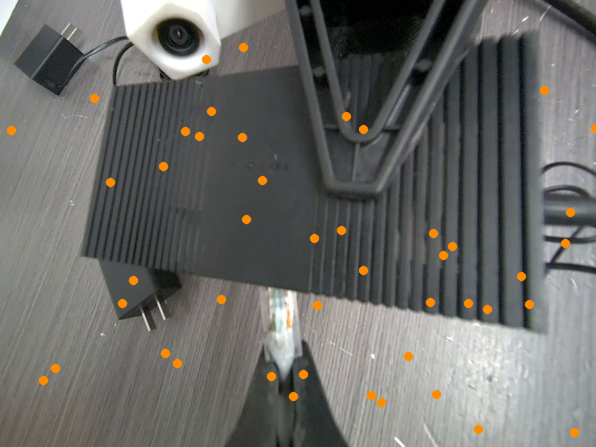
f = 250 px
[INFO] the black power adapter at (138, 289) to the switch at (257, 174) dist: 13 cm
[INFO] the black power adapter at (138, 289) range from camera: 16 cm
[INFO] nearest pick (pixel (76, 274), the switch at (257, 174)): the switch at (257, 174)
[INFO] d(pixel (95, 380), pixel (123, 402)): 3 cm
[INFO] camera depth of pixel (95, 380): 18 cm
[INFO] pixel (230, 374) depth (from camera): 16 cm
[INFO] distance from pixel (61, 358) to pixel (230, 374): 14 cm
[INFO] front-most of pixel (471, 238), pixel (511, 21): pixel (471, 238)
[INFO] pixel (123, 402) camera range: 17 cm
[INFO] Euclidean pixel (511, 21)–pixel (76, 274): 37 cm
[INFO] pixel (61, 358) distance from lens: 19 cm
